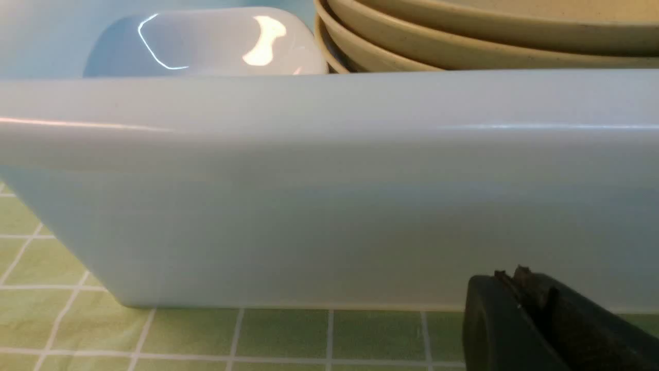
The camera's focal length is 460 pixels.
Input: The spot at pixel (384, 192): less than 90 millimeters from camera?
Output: No.
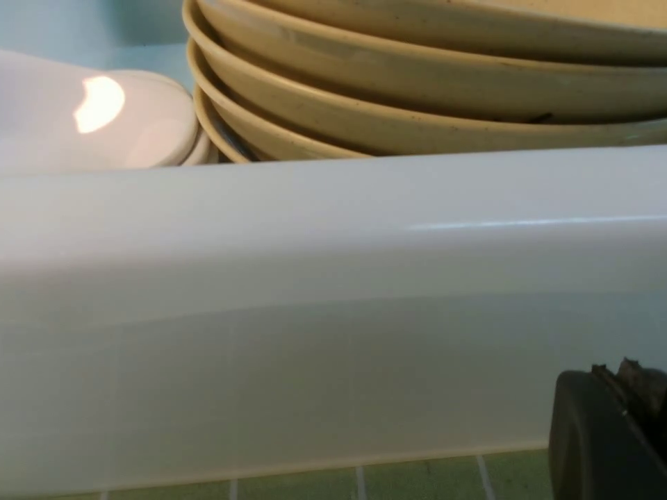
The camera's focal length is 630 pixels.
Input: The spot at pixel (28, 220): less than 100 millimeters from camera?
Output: No.
